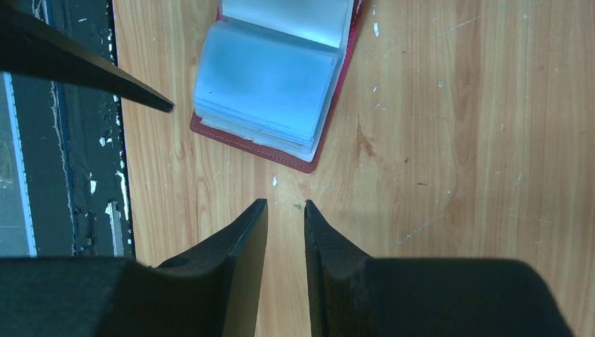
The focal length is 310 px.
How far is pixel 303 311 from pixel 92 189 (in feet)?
0.72

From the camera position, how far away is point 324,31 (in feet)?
0.63

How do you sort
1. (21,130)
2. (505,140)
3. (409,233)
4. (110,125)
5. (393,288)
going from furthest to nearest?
(21,130)
(110,125)
(409,233)
(505,140)
(393,288)

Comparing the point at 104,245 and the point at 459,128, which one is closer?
the point at 459,128

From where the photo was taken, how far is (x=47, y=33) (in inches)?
4.59

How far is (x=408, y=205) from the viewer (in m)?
0.20

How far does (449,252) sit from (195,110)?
0.21 metres

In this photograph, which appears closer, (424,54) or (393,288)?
(393,288)

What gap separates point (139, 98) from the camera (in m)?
0.14

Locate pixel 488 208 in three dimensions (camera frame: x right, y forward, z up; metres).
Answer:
(0.121, 0.192, -0.025)

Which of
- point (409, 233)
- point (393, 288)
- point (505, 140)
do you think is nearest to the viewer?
point (393, 288)

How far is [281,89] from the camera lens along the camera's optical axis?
20.6 cm

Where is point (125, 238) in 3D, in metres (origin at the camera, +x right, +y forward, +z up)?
(-0.156, 0.276, -0.063)

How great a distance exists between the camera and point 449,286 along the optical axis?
0.104ft

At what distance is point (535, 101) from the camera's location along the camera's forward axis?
0.18 meters

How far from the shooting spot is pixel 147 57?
0.24 metres

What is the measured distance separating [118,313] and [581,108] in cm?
23.4

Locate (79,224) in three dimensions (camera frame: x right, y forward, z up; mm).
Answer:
(-208, 286, -53)

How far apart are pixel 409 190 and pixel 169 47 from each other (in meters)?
0.21

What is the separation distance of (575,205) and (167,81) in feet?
0.95

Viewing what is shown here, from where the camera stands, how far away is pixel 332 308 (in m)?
0.05

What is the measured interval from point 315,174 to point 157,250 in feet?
0.53

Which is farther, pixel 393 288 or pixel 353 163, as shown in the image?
pixel 353 163
